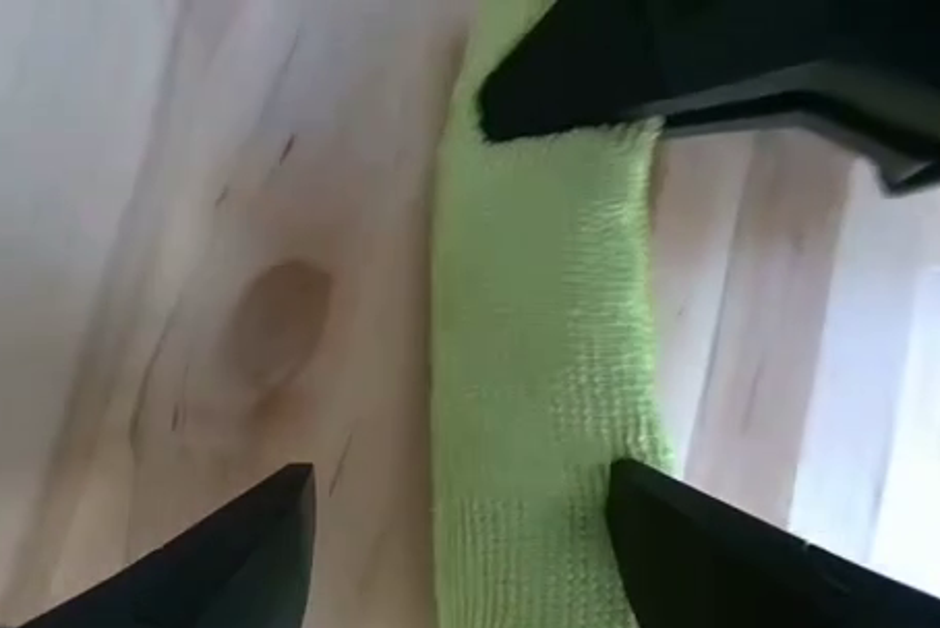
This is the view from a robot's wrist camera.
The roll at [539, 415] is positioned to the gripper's right.
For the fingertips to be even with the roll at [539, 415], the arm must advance 1.1cm.
